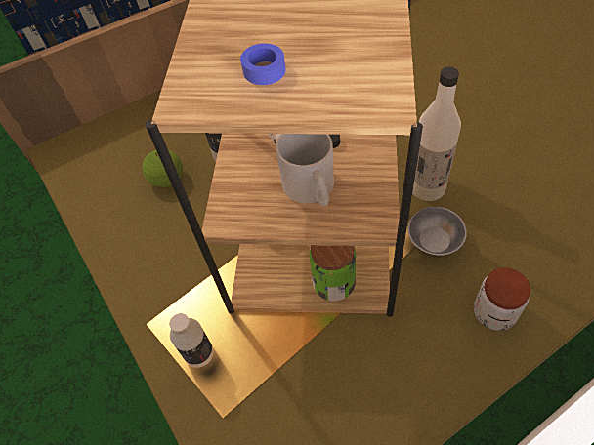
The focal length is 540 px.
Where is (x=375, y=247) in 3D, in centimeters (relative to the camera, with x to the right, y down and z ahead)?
(15.1, 4.8, 102.0)

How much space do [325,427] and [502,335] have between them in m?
0.34

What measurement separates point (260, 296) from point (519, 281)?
1.482 ft

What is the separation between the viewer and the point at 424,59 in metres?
1.34

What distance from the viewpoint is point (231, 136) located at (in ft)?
2.94

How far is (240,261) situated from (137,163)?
36.5 centimetres

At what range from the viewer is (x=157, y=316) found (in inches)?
39.04

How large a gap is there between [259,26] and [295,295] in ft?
1.58

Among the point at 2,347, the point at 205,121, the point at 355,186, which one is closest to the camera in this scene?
the point at 205,121

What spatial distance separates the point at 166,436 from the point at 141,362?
895 millimetres

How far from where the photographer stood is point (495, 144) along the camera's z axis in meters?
1.16

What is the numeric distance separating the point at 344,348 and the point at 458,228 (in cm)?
32.3

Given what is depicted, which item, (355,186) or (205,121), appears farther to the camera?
(355,186)

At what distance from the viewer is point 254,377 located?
2.990 ft

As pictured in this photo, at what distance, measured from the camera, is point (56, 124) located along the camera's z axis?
49.48 inches

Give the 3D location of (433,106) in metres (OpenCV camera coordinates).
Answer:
(0.238, -0.202, 0.922)

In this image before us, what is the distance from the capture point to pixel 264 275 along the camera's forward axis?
1.01 metres

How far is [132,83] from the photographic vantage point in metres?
1.29

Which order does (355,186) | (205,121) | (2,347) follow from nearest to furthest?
(205,121) < (355,186) < (2,347)

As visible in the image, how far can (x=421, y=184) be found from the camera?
105.8 centimetres

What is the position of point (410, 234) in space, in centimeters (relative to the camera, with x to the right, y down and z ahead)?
(21.8, 2.3, 101.5)

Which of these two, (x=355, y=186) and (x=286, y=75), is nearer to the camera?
(x=286, y=75)

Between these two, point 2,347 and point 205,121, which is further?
point 2,347
